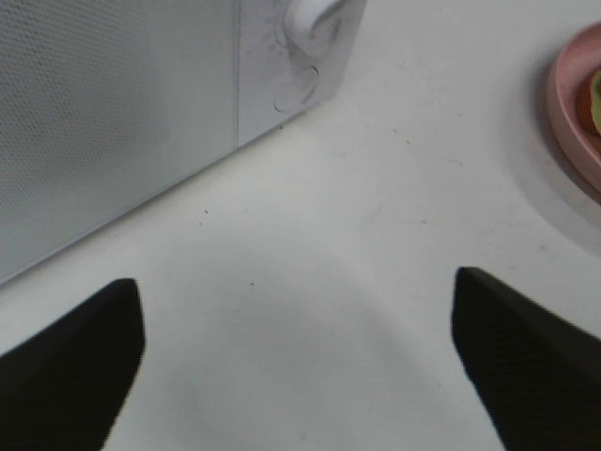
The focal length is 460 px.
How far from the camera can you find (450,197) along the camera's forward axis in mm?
324

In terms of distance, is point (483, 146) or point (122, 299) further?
point (483, 146)

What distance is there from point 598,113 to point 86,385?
391 mm

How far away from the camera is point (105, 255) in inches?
10.98

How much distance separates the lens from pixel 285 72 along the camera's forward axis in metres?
0.274

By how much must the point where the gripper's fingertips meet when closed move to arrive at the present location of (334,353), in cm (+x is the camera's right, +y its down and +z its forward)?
(2.1, 5.3, 14.3)

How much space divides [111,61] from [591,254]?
0.313 m

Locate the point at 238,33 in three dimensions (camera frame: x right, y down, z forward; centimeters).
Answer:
(-2.9, -8.2, 22.3)

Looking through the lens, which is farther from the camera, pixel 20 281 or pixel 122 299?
pixel 20 281

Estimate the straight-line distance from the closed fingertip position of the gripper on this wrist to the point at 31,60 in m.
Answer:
0.132

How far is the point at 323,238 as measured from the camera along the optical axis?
29.9cm

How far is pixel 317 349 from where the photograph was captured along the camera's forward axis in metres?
0.264

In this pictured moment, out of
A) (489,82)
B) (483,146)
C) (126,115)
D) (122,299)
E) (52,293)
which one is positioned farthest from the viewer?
(489,82)

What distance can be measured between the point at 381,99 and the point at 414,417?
22.7cm

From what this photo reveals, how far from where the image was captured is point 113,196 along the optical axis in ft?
0.842

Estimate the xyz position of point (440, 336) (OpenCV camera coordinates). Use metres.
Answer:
(0.033, 0.030, 0.107)

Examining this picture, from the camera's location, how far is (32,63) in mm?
165

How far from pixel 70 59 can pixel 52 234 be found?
0.111m

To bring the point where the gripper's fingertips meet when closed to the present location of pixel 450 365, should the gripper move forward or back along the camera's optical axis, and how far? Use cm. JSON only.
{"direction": "back", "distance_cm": 1.7}

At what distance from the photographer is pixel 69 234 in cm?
25.8

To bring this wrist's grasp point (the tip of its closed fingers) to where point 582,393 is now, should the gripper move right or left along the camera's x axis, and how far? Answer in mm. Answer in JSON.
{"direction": "right", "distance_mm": 42}

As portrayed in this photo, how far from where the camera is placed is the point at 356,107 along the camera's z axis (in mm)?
356

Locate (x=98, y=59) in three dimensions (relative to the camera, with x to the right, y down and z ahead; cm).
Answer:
(-7.8, -5.7, 18.2)

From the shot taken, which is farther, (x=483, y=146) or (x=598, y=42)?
(x=598, y=42)

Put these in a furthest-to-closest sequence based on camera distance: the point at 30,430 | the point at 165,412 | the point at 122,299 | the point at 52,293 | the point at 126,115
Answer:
the point at 52,293 → the point at 165,412 → the point at 126,115 → the point at 122,299 → the point at 30,430

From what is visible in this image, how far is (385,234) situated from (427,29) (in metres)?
0.210

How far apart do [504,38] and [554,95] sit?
9.3cm
